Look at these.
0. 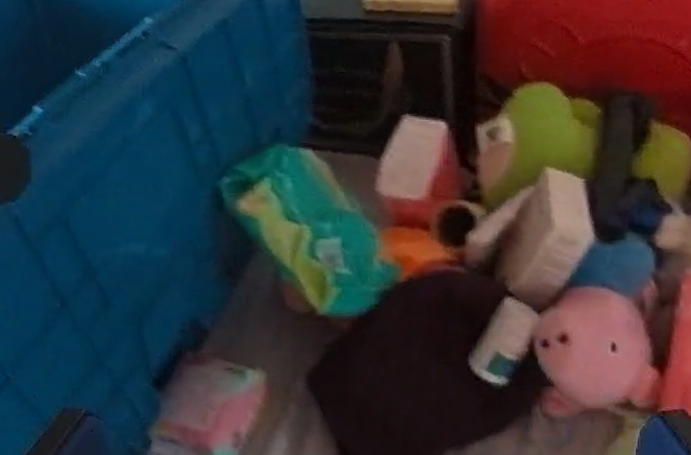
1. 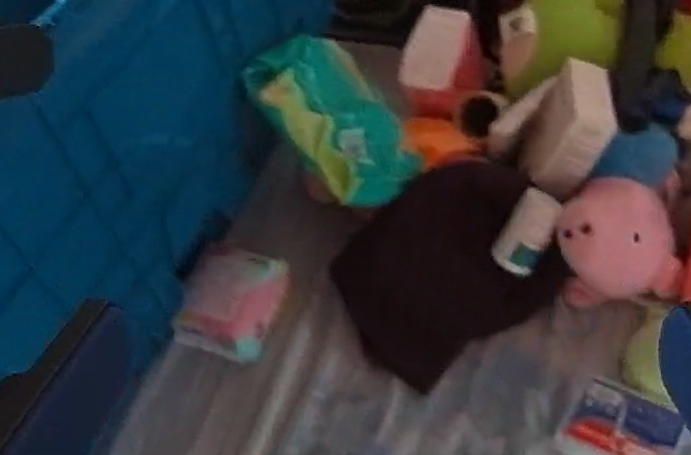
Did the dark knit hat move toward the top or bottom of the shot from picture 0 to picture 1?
top
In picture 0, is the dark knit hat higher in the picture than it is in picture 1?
no
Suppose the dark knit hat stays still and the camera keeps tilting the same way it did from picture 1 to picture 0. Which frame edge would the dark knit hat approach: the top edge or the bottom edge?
the bottom edge
